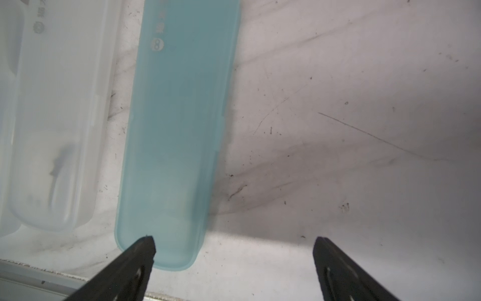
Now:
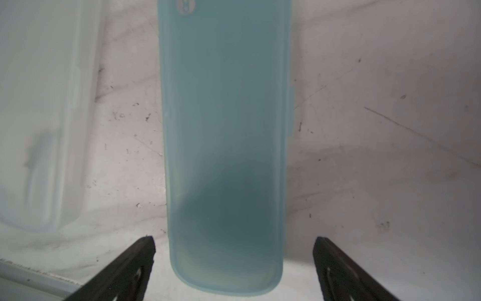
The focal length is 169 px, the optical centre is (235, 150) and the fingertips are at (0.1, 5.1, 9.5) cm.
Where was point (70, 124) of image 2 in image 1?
[87, 139]
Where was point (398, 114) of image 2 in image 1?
[344, 116]
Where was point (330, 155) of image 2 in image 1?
[296, 151]
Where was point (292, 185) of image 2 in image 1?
[268, 178]
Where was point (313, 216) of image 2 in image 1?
[287, 203]
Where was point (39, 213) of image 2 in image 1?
[60, 215]
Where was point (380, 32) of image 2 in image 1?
[324, 57]
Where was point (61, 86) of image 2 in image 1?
[81, 109]
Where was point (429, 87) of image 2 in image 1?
[365, 95]
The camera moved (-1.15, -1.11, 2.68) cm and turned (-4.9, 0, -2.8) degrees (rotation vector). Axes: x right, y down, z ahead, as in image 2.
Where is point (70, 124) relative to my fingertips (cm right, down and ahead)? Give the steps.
Same point in image 1: (87, 139)
Lens distortion: small
Without the rotation = (87, 139) rotated by (4.9, 0, 2.8) degrees = (86, 117)
Parallax in x = 86 - 70 = 16 px
Pixels from centre = 86 - 235 = -149 px
Depth = (focal length × move right - pixels from centre × move ahead) / parallax = (169 × (-1.15) - (-149) × 2.68) / 16 = (-194.35 - (-399.32)) / 16 = 204.97 / 16 = 12.8 cm
Right of the camera ≈ -12.6 cm
Down from the camera ≈ -1.8 cm
Offset = (right, down, depth) - fingertips = (-12.6, -1.8, 12.8) - (0.1, 5.1, 9.5) = (-12.7, -6.9, 3.3) cm
Is that point where the fingertips would close? no
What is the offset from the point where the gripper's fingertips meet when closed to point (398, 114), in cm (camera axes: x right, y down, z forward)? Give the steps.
Same point in image 1: (344, 116)
Lens distortion: small
Without the rotation = (344, 116) rotated by (4.9, 0, 2.8) degrees = (348, 106)
Parallax in x = 348 - 398 = -50 px
Pixels from centre = 348 - 235 = 113 px
Depth = (focal length × move right - pixels from centre × move ahead) / parallax = (169 × (-1.15) - 113 × 2.68) / (-50) = (-194.35 - 302.84) / (-50) = -497.19 / (-50) = 9.9 cm
Right of the camera = (x - centre x) × depth / focal length = (398 - 235) × 9.9 / 169 = 9.5 cm
Down from the camera = (y - centre y) × depth / focal length = (114 - 150) × 9.9 / 169 = -2.1 cm
Offset = (right, down, depth) - fingertips = (9.5, -2.1, 9.9) - (0.1, 5.1, 9.5) = (9.4, -7.2, 0.4) cm
Is that point where the fingertips would close? no
